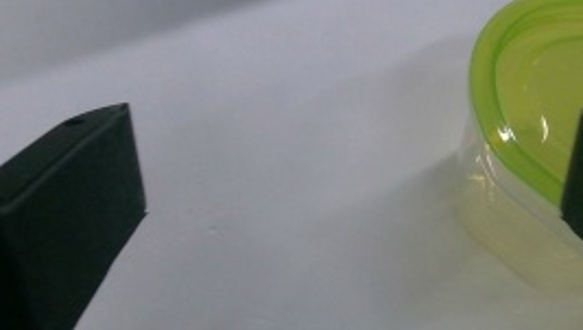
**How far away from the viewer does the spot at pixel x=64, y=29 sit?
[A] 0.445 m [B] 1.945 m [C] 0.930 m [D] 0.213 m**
[D]

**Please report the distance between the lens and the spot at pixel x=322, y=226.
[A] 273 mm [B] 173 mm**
[B]

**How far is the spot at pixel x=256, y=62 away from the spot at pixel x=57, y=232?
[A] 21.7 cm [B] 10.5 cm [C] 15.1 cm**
[C]

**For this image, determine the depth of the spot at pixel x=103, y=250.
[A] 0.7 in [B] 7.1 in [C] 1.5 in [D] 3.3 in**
[D]

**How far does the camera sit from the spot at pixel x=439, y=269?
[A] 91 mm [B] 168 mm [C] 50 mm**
[B]

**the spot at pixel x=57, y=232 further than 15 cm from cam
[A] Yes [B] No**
[B]

